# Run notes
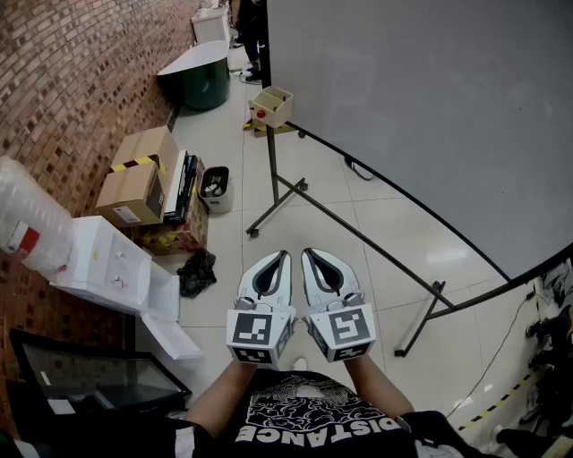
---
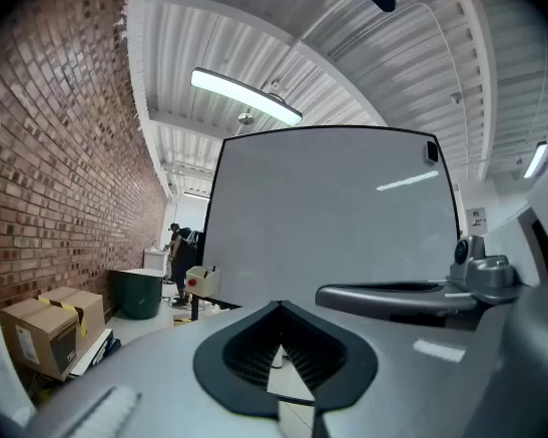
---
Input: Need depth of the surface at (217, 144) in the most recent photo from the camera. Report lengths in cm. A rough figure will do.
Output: 270 centimetres.
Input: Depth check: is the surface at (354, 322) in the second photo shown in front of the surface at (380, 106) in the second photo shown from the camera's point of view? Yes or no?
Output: Yes.
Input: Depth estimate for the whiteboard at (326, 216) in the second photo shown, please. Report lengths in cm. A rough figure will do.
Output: 58 centimetres.
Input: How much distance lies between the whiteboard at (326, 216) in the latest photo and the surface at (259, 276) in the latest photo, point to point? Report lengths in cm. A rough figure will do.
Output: 36 centimetres.
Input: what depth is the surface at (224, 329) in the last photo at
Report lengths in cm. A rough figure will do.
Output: 6 centimetres.
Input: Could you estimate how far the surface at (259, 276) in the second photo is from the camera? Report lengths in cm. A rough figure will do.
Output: 59 centimetres.
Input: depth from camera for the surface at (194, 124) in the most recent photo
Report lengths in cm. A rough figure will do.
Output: 204 centimetres.
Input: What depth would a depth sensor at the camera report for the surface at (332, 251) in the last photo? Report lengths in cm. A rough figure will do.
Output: 54 centimetres.
